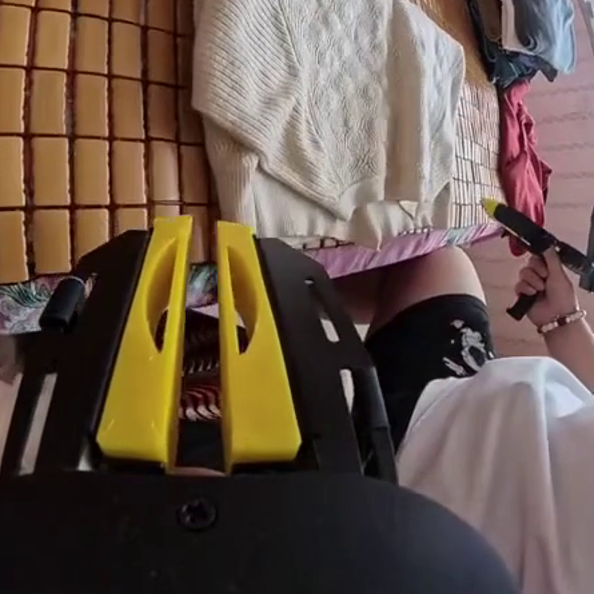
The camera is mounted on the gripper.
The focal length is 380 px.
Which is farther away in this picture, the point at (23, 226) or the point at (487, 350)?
The point at (487, 350)
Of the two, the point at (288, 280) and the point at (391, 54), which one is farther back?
The point at (391, 54)
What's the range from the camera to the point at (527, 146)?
Approx. 89.9 cm
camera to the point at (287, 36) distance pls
Approx. 20.8 cm
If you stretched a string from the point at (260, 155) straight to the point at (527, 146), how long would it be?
Approx. 100.0 cm
